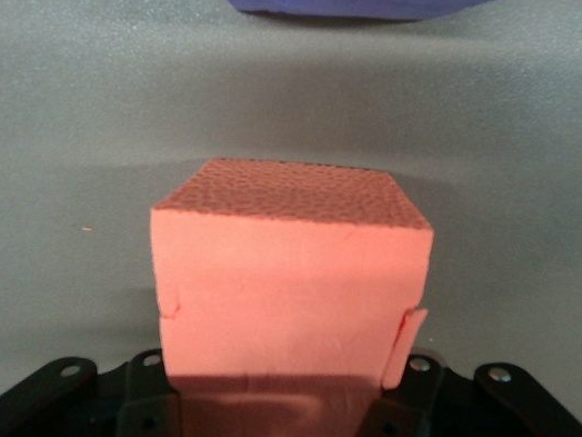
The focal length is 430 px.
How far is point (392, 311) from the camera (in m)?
0.10
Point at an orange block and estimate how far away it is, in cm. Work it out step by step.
Position in the image: (290, 266)
Opposite edges: (157, 296), (418, 301)
Apparent span = sqrt((418 - 157)**2 + (301 - 296)**2) = 261 px
Actual span ~ 5.9 cm
Depth = focal length * actual span / apparent span = 430 * 5.9 / 261 = 9.7 cm
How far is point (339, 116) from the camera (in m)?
0.15
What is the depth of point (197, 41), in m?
0.14
